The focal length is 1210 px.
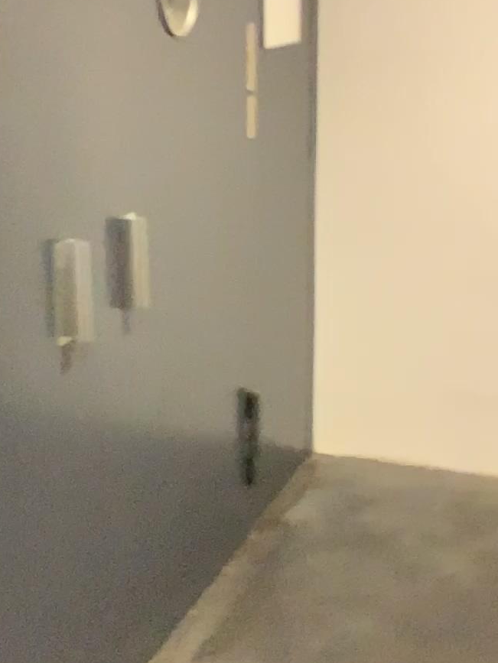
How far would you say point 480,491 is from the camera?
3.84 metres

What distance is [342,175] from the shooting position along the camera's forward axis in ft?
12.5

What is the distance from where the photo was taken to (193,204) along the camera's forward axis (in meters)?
2.93

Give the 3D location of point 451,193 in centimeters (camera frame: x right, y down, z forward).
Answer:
(62, -43, 375)

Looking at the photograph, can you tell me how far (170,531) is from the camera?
2970 millimetres

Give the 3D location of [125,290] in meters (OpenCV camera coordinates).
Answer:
(-0.26, -0.09, 2.56)

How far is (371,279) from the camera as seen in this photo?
3897 mm

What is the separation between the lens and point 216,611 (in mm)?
3107

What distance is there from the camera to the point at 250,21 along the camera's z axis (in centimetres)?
320

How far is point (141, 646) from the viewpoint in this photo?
2.85 metres

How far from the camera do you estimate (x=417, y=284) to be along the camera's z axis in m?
3.87
